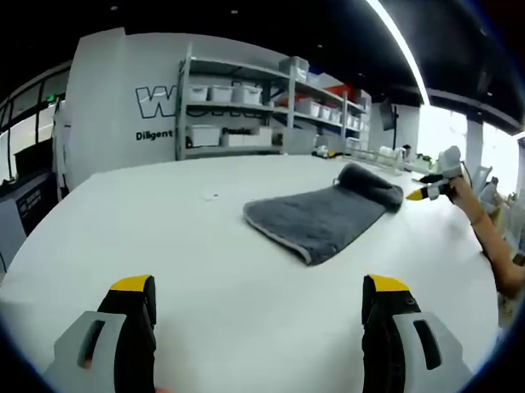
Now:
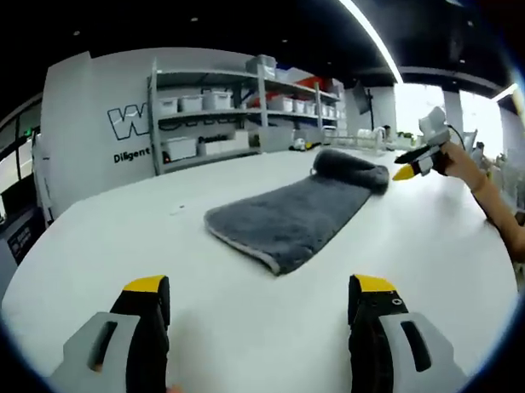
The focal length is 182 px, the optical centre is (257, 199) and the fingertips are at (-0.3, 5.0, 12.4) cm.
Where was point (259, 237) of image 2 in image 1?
[295, 233]
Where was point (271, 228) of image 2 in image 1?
[303, 227]
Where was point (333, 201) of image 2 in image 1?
[353, 211]
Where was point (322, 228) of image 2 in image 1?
[344, 232]
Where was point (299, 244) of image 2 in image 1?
[327, 243]
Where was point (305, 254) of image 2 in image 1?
[331, 252]
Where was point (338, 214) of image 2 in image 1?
[357, 223]
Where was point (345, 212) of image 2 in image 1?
[363, 222]
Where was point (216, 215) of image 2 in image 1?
[253, 208]
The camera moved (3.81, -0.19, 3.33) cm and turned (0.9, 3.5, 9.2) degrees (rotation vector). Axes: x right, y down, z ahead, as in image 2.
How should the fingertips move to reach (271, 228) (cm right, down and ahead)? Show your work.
Same point in image 1: (303, 227)
Lens distortion: too large to triangulate
Estimated depth ≈ 22.5 cm
Right of the camera = (x - centre x) · depth / focal length = (271 - 257) · 22.5 / 182 = 1.7 cm
Down from the camera = (y - centre y) · depth / focal length = (228 - 199) · 22.5 / 182 = 3.6 cm
From the fingertips = (right, down, depth) - fingertips = (1.7, 3.6, 22.5) - (-0.3, 5.0, 12.4) = (2.0, -1.4, 10.1) cm
Would closing now pinch that exact spot? no
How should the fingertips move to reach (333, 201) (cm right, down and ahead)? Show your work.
Same point in image 1: (353, 211)
Lens distortion: small
With the camera's turn undone = (353, 211) rotated by (-0.9, -3.5, -9.2) degrees = (340, 199)
Shift in x = 340 - 333 = 7 px, too small to triangulate
Estimated depth ≈ 29.4 cm
Right of the camera ≈ 13.1 cm
Down from the camera ≈ 0.2 cm
From the fingertips = (right, down, depth) - fingertips = (13.1, 0.2, 29.4) - (-0.3, 5.0, 12.4) = (13.4, -4.8, 17.0) cm
Would closing now pinch that exact spot? no
